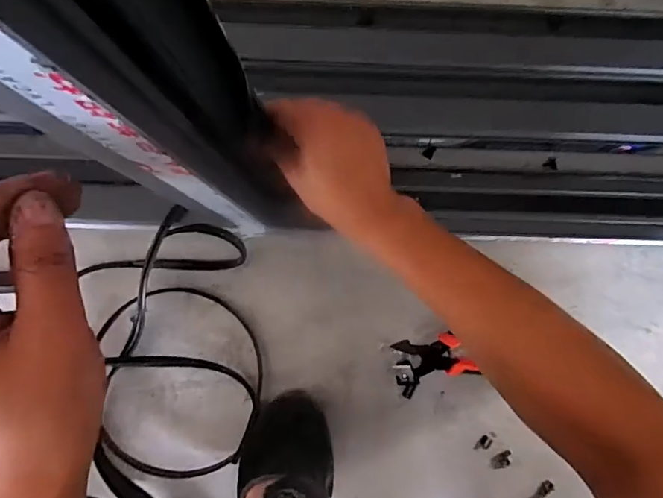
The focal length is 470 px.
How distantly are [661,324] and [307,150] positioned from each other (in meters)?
0.46

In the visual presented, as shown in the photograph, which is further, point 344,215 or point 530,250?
point 530,250

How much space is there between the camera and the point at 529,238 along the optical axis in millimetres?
489

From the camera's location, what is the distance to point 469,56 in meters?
0.62

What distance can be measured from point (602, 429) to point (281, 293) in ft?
1.14

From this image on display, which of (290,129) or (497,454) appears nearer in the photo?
(290,129)

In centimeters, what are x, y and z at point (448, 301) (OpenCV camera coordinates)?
(8.0, 3.4, 31.3)

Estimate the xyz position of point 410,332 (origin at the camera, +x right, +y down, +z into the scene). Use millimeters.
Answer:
(89, 89, 520)

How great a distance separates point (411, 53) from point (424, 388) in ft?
1.45

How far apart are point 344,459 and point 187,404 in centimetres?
17.9

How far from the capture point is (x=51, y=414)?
0.21 meters

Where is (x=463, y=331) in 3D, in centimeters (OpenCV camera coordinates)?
(8.9, 5.4, 31.3)

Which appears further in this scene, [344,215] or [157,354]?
[157,354]

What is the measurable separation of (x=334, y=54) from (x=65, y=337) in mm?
546

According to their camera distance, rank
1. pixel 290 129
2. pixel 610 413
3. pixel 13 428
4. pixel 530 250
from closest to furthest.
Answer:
pixel 13 428 → pixel 610 413 → pixel 290 129 → pixel 530 250

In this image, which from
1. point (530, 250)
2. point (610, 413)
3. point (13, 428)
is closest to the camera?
point (13, 428)

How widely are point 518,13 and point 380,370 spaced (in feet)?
1.37

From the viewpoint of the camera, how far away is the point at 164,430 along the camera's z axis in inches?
21.60

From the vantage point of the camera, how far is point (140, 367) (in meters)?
0.55

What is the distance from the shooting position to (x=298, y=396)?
0.50 metres

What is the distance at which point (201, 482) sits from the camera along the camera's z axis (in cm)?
56.1

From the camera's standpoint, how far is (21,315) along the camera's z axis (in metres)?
0.21

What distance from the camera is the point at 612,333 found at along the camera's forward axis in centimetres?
50.8
